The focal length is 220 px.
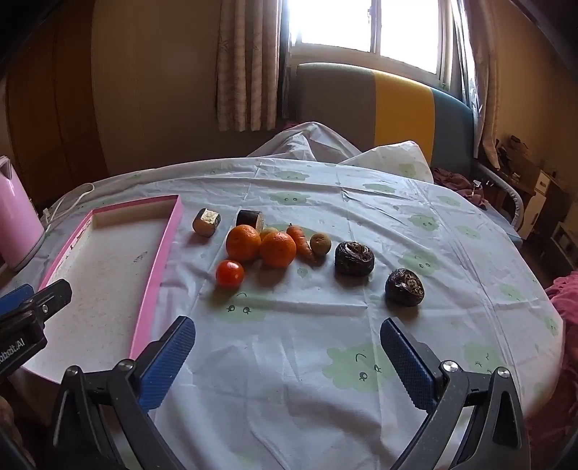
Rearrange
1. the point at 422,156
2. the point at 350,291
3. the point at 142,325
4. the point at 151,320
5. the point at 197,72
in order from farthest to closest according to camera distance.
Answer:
the point at 197,72
the point at 422,156
the point at 350,291
the point at 151,320
the point at 142,325

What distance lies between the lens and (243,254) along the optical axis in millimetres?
237

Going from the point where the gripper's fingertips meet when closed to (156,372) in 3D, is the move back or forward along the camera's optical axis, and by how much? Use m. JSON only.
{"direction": "back", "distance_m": 0.063}

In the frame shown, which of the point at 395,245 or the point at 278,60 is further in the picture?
the point at 278,60

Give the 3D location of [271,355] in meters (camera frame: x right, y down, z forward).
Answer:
(-0.013, 0.083, 0.165)

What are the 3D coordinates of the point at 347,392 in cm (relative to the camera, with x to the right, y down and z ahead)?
(4.5, 10.5, 13.9)

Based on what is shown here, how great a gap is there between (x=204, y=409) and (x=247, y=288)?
0.127 metres

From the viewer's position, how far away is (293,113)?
3.265ft

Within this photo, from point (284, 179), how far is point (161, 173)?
28.0 cm

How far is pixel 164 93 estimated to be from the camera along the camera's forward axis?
0.954 meters

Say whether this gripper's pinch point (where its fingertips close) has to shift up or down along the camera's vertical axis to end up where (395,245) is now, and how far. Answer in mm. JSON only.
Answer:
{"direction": "up", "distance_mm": 46}

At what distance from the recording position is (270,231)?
26.0 centimetres

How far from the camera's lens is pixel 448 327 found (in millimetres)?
180

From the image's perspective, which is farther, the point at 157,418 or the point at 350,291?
the point at 350,291

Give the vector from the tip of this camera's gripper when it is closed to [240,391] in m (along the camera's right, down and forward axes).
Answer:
(-0.036, 0.066, 0.010)

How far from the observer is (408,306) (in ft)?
0.650

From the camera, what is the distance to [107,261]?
0.754 feet

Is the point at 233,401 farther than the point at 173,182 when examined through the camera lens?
No

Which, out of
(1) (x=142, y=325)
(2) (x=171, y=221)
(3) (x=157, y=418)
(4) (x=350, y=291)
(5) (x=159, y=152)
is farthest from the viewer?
(5) (x=159, y=152)

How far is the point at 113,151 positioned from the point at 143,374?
187.4 cm

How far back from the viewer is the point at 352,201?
1.189ft

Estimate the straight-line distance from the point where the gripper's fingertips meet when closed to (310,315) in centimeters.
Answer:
7.5

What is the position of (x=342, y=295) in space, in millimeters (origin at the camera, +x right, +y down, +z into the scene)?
(55, 43, 217)

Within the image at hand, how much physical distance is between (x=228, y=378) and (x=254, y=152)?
2.518 feet

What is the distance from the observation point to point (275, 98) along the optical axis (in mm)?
894

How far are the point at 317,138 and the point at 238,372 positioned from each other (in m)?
0.799

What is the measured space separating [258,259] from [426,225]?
0.287 m
